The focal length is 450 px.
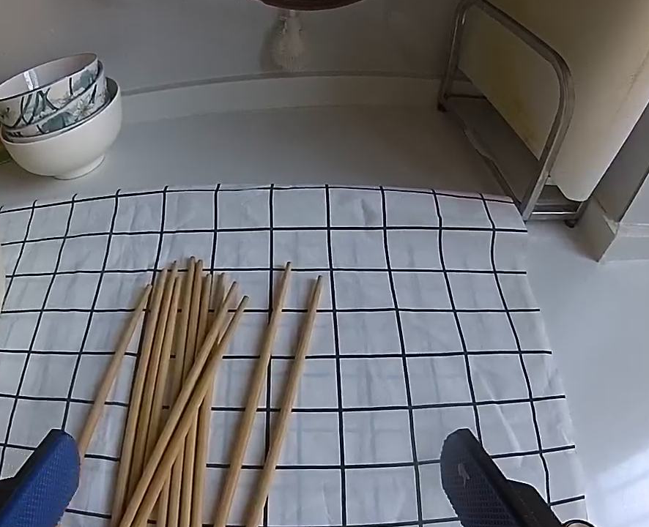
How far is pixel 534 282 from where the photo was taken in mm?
371

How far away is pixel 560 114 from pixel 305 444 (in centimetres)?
32.3

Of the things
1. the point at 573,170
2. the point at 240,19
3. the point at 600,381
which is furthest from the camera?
the point at 240,19

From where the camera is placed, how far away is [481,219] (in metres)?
0.374

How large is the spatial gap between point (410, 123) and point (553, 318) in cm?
28.7

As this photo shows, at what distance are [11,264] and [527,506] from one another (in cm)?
42.9

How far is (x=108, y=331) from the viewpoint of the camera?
0.307 metres

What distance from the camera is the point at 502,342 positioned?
1.068 ft

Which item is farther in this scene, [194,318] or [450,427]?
[194,318]

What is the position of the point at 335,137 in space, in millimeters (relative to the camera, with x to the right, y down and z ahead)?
(15, -140, 489)

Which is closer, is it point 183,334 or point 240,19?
point 183,334

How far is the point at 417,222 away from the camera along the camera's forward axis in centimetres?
37.6

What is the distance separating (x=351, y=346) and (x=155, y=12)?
15.76 inches

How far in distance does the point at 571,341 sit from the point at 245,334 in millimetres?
266

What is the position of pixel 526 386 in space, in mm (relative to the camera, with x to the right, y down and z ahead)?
(152, 86, 302)

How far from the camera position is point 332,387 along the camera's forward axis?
0.967ft

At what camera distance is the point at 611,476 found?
259 mm

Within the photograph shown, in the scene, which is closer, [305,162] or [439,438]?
[439,438]

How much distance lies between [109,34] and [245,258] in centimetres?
31.1

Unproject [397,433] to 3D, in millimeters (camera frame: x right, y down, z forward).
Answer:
(50, 108, 276)

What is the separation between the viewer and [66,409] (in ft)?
0.862

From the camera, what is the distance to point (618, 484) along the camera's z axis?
0.255 metres

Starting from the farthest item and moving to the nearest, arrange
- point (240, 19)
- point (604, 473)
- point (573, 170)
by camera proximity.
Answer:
point (240, 19)
point (573, 170)
point (604, 473)
